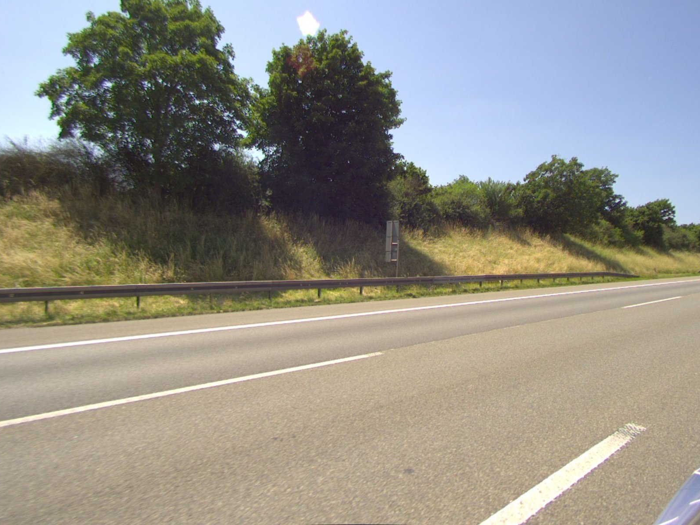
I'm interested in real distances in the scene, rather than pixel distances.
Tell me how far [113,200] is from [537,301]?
59.4 feet

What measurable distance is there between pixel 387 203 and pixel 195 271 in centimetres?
1414

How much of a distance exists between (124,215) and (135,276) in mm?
5003

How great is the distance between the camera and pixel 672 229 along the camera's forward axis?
71601 millimetres

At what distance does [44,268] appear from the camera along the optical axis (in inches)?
508

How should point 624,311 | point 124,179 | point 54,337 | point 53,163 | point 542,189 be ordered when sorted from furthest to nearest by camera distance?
1. point 542,189
2. point 124,179
3. point 53,163
4. point 624,311
5. point 54,337

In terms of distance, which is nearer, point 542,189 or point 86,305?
point 86,305

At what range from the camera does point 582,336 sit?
8.42 metres

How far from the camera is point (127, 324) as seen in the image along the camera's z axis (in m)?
9.87

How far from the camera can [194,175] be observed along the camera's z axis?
859 inches

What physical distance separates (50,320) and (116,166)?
14.1 metres

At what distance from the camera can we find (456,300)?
15.9m

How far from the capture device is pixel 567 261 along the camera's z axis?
3675 cm

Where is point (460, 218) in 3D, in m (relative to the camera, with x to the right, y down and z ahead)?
(9.53, -3.65, 36.91)

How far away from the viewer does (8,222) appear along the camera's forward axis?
15.5m

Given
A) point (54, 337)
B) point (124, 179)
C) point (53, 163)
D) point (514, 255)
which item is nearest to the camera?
point (54, 337)

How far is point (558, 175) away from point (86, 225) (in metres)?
41.4

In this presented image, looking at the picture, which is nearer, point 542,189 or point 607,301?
point 607,301

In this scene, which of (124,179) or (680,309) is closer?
(680,309)

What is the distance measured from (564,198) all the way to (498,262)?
1725 centimetres

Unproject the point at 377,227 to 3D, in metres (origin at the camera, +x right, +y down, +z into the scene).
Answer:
(1.91, -2.27, 29.56)

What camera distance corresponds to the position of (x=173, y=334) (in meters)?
8.71

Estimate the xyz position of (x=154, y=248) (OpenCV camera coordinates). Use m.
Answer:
(-7.57, -0.53, 17.01)
